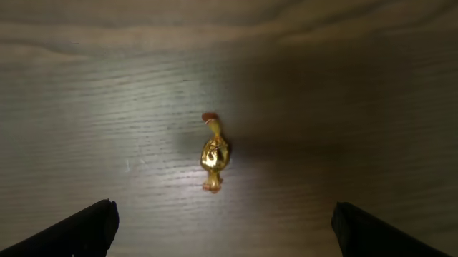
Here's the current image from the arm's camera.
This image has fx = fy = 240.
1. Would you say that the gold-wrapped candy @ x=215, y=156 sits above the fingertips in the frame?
yes
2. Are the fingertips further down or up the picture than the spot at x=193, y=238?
up
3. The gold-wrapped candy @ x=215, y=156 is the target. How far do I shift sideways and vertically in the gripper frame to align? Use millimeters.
left by 10 millimeters, down by 24 millimeters
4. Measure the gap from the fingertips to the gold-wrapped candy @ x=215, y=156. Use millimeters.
73 millimeters
